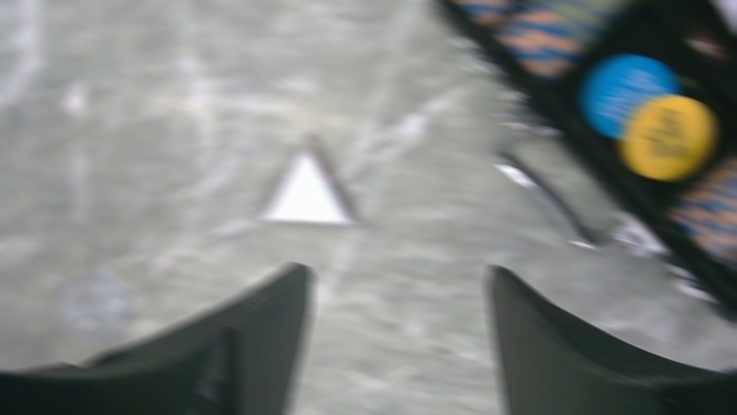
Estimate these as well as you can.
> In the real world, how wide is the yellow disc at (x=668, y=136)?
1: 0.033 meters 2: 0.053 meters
2: 0.053 meters
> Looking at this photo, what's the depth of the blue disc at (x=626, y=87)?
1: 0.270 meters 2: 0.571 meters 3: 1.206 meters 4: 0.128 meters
1: 0.270 meters
